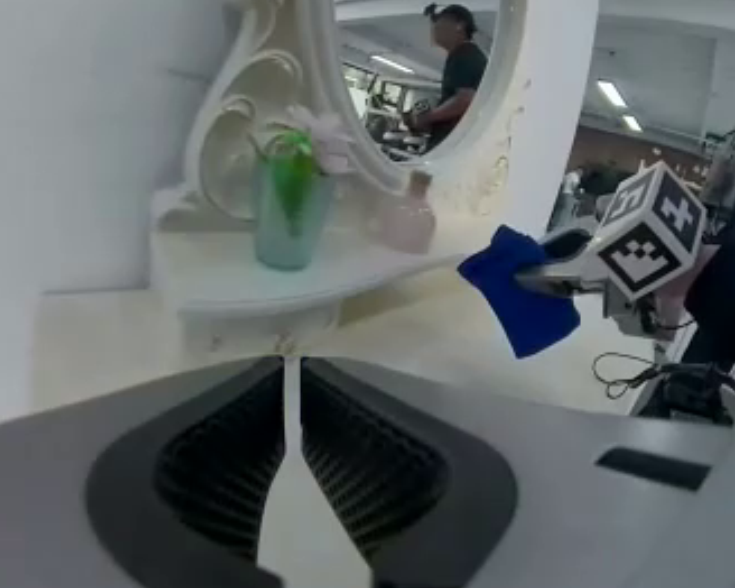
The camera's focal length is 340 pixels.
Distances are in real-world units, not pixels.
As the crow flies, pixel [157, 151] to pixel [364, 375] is 13.2 in.
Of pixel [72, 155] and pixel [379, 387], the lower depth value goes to pixel [379, 387].
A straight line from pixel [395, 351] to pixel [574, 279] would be 8.3 in long.
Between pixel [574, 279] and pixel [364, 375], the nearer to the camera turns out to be pixel [364, 375].
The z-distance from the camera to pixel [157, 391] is 3.2 in.
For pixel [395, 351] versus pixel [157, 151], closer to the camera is pixel [157, 151].
